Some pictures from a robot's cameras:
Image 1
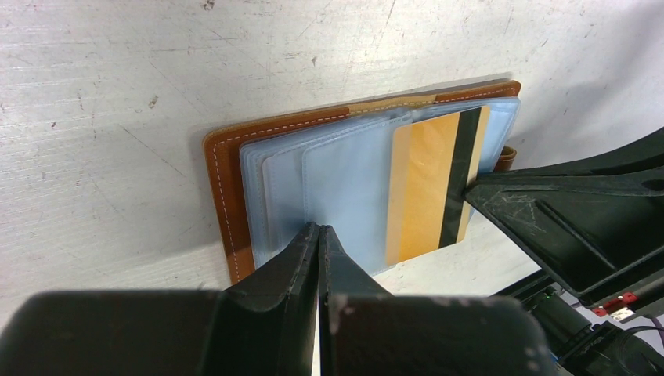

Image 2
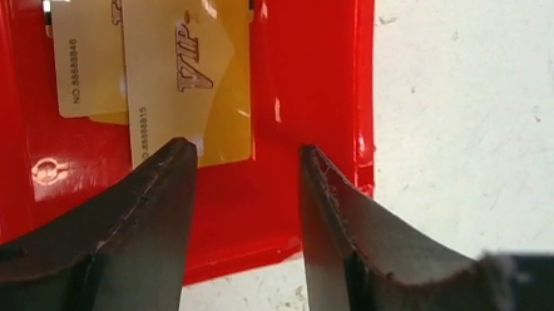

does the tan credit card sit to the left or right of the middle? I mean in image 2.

left

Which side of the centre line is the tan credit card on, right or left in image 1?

right

